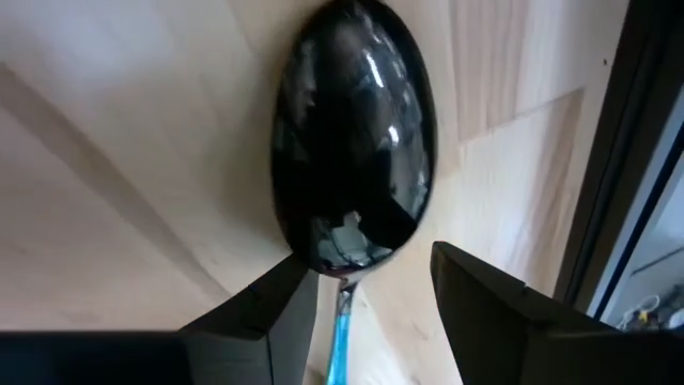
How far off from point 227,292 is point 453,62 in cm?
9.5

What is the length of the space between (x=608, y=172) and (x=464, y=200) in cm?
6.1

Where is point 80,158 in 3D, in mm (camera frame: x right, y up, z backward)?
(-57, 8, -73)

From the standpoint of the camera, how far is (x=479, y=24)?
0.086 metres

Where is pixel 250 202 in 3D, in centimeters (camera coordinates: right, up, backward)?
(-2.6, -0.2, -9.4)

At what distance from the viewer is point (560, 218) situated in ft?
0.499

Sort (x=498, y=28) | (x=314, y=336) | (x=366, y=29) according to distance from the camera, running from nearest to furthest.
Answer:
(x=366, y=29) < (x=498, y=28) < (x=314, y=336)

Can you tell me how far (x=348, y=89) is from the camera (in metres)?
0.070

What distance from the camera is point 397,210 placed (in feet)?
0.275

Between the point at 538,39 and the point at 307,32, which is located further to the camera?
the point at 538,39

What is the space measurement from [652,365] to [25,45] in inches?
4.05

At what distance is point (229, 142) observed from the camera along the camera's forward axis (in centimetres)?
8.2

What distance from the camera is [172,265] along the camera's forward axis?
9.7 cm

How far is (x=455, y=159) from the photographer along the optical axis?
110 millimetres

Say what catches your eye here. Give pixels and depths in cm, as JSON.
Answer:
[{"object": "blue handle", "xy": [341, 328], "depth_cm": 13.4}]

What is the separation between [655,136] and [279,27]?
12.0 cm

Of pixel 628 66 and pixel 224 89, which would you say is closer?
pixel 224 89

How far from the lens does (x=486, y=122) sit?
0.105m
